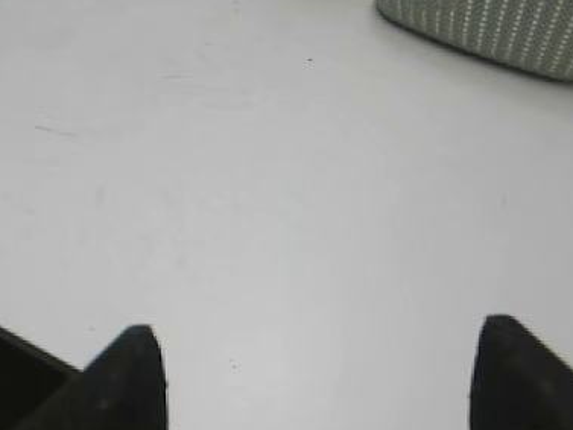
What's the z-distance of the spot at 134,11 from the camera?
About 0.554 m.
How far apart, point to point, are the spot at 134,11 and the spot at 146,104?
About 0.099 m.
Is the spot at 224,198 more in the foreground than the spot at 6,49? Answer yes or no.
Yes.
How far off is the spot at 116,108 from whoever took this picture?
About 0.491 m.
Tell me the distance from the viewpoint to the spot at 53,339.
About 0.387 m.
Distance between the spot at 53,339 and the spot at 339,46 please
About 0.279 m.
If I drew a straight line from the spot at 6,49 to the spot at 224,198, how long would it be?
About 0.204 m.
